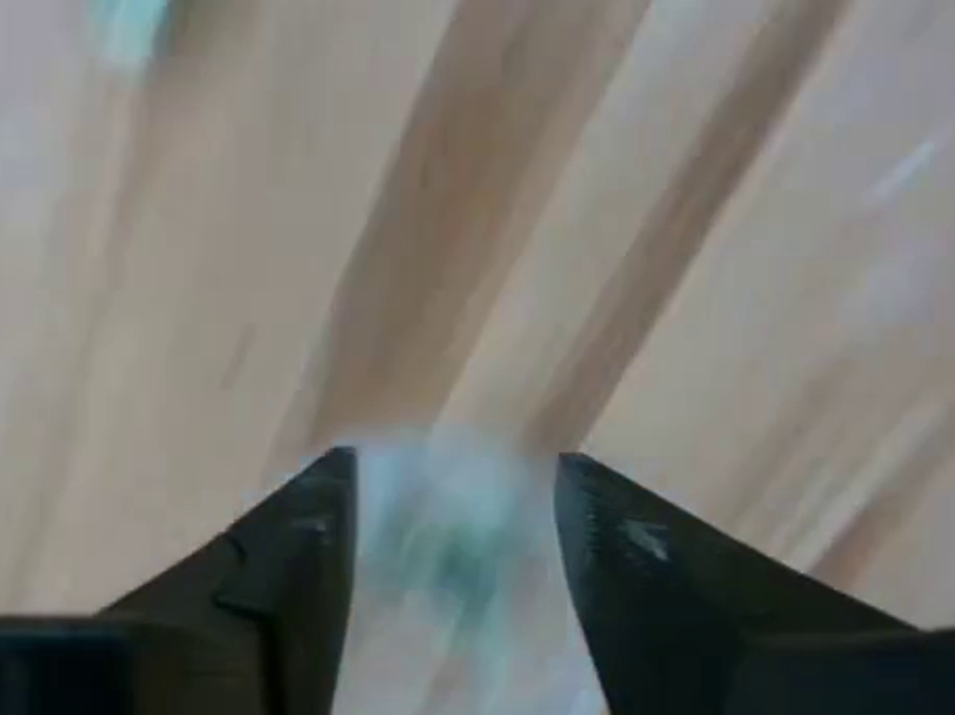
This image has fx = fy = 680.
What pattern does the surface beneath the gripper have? It has a wood-like pattern of lighter and darker streaks running diagonally.
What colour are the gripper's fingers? The gripper's fingers are black.
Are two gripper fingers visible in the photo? Yes, two are visible.
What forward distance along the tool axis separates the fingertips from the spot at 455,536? About 99 mm
